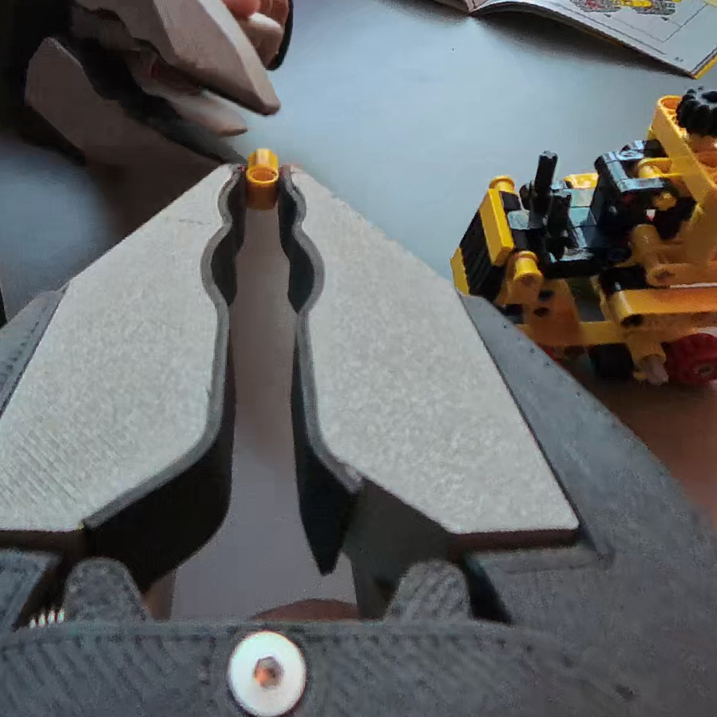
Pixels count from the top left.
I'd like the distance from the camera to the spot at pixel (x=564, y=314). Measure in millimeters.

Roughly 198 millimeters.

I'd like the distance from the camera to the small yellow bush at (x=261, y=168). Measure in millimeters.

Roughly 135 millimeters.

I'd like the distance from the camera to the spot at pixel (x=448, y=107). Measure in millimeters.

Roughly 291 millimeters.

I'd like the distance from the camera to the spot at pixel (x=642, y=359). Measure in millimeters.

Roughly 191 millimeters.

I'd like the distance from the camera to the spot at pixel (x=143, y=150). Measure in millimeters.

Roughly 156 millimeters.

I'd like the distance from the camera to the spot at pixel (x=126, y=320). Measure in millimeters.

Roughly 87 millimeters.

